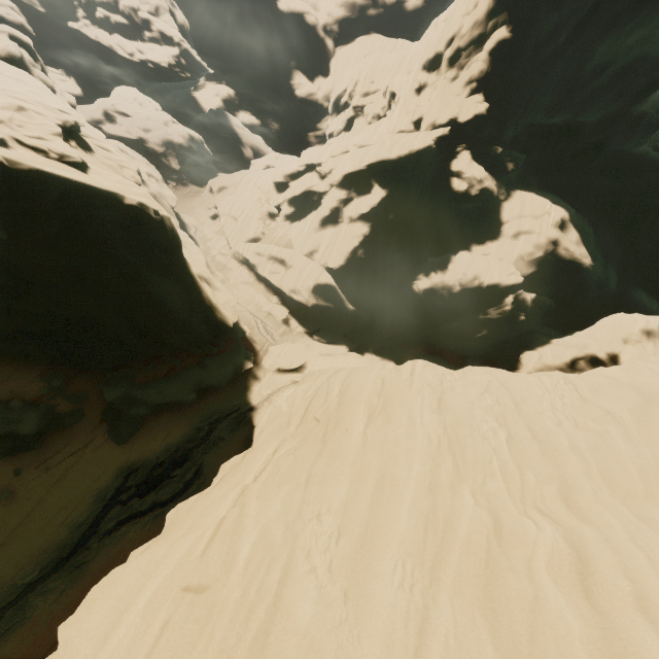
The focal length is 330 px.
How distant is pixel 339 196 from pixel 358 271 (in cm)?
774

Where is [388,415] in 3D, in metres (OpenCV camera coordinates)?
(2.12, 3.08, 11.80)

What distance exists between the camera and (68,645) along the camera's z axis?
23.3 ft

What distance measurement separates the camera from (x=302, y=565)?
7594 mm

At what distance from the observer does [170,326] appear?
18516 millimetres

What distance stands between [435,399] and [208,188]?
4336cm

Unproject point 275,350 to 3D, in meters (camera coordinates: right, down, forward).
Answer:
(-4.58, 1.79, 27.89)

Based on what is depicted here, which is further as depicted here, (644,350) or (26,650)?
(644,350)

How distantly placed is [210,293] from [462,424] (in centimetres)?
1934

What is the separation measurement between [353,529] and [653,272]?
47.2m

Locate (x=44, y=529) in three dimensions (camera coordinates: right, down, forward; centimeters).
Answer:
(-1224, 861, 1416)

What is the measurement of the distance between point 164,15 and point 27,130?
69129 millimetres

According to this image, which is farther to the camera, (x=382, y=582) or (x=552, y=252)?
(x=552, y=252)

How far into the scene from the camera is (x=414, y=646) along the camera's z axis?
20.9ft

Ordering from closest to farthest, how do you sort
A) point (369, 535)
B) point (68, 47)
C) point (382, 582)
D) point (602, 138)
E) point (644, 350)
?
point (382, 582)
point (369, 535)
point (644, 350)
point (602, 138)
point (68, 47)

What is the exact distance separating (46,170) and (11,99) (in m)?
5.93

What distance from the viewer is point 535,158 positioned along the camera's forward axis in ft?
120

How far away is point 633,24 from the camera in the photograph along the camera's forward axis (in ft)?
94.7

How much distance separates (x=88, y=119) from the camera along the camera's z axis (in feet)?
147

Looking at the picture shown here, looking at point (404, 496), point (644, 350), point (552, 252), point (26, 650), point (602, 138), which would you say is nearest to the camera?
point (404, 496)

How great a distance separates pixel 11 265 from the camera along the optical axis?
535 inches

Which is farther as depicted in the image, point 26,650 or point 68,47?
point 68,47

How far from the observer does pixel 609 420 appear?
37.2 ft
